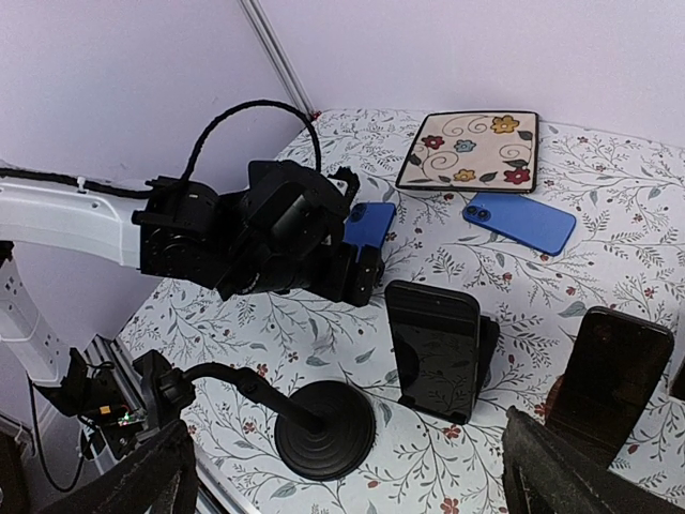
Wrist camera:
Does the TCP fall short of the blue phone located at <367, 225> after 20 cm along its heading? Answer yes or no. yes
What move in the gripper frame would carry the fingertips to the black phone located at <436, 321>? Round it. right 6 cm, down 6 cm, forward 14 cm
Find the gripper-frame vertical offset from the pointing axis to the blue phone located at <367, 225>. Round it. down 10 cm
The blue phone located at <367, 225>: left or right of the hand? right
